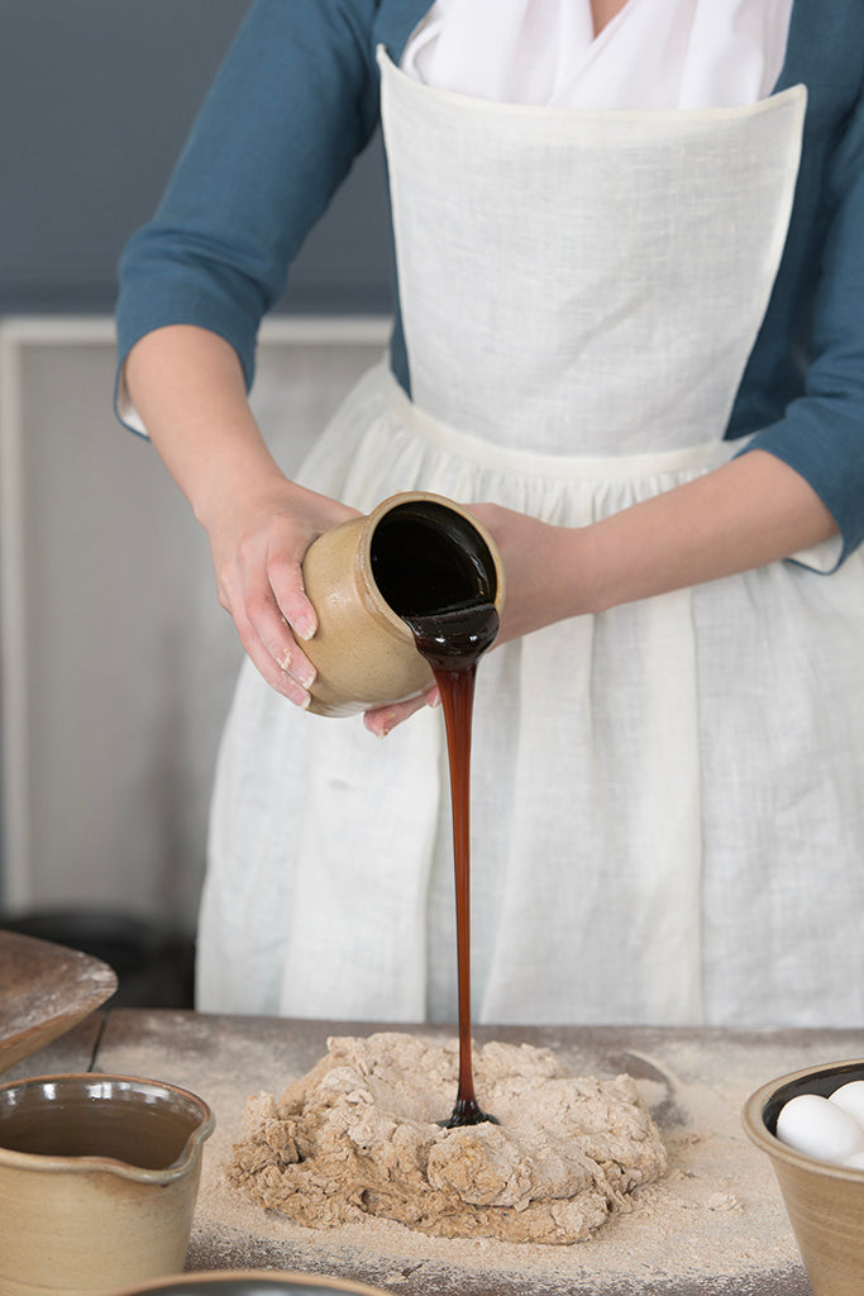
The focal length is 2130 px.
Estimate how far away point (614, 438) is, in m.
1.335
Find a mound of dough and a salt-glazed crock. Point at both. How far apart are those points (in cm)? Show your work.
Mound of dough: pixel (438, 1168), depth ≈ 101.4 cm
Salt-glazed crock: pixel (376, 622), depth ≈ 102.7 cm
Offset across the image ≈ 26.2 cm
Depth offset = 102.7 - 101.4 = 1.3 cm
Distance = √(offset across the image² + depth offset²) = √(26.2² + 1.3²) = 26.2 cm
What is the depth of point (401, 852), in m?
1.319
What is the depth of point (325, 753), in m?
1.340
